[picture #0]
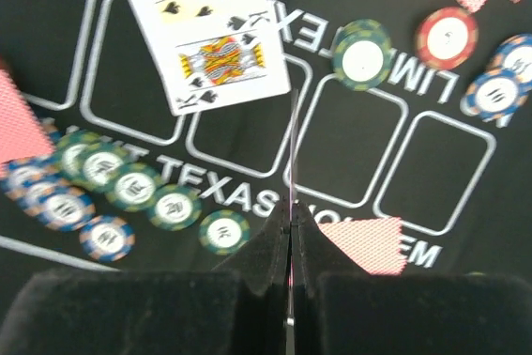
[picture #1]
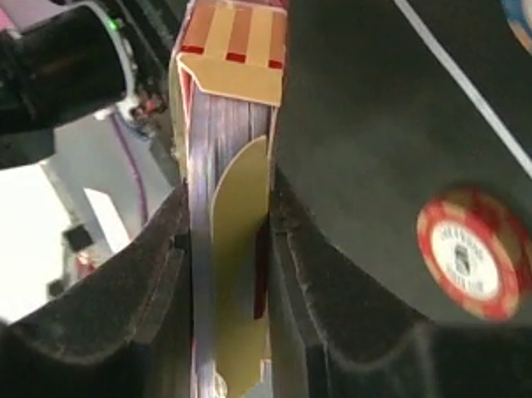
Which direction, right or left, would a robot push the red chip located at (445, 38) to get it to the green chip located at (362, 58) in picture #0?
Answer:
left
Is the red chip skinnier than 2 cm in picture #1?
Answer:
no
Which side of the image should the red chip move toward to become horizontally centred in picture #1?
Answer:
left
